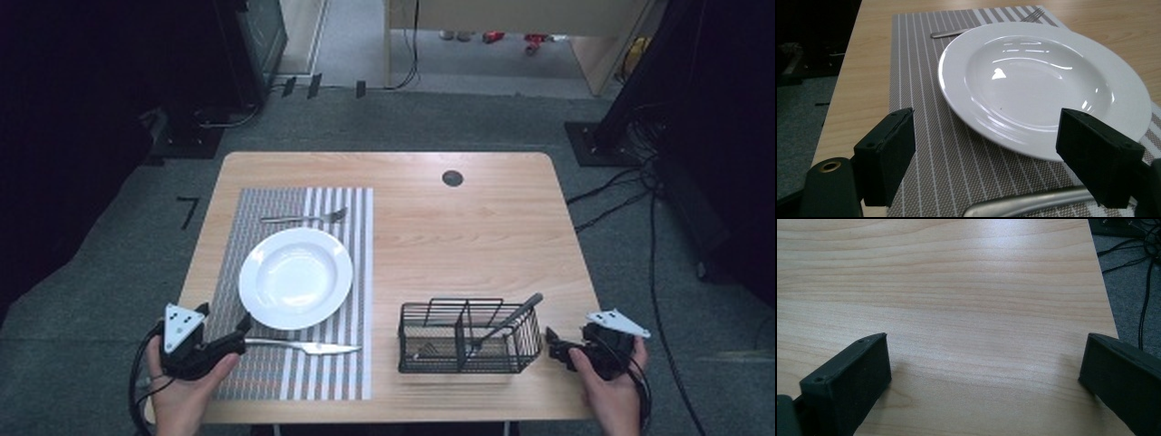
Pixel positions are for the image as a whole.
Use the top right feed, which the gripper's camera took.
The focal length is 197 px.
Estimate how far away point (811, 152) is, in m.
0.883
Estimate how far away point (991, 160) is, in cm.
17.6
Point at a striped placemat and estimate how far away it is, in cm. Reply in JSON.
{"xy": [926, 90], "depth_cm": 23.0}
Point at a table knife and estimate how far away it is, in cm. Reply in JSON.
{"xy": [1031, 203], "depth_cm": 14.7}
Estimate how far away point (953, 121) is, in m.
0.202
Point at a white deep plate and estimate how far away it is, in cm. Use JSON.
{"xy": [1044, 85], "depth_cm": 23.4}
